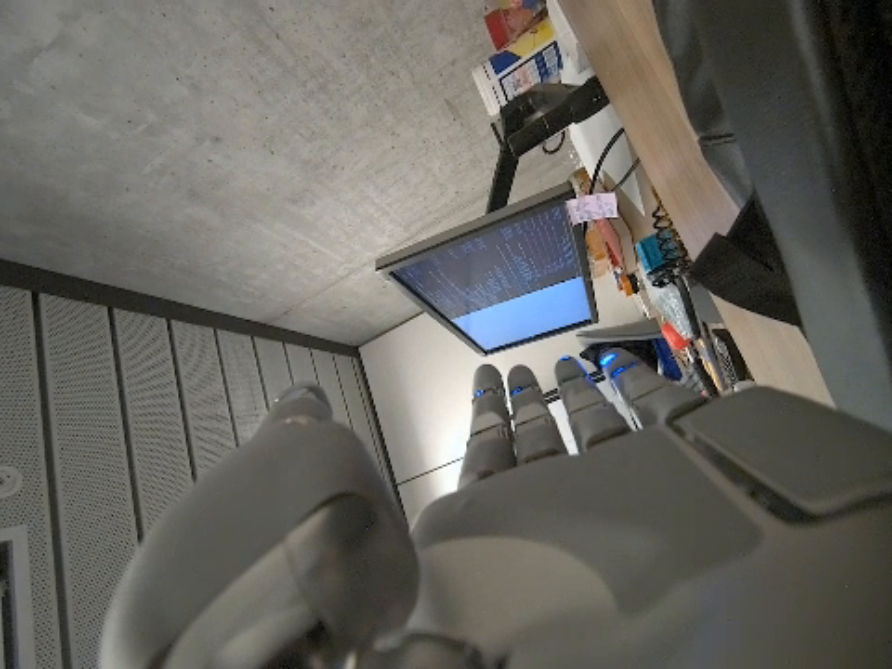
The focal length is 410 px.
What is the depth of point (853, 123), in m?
0.097
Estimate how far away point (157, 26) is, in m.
0.832
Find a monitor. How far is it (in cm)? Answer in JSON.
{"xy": [498, 277], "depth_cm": 84.7}
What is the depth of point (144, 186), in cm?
113.5
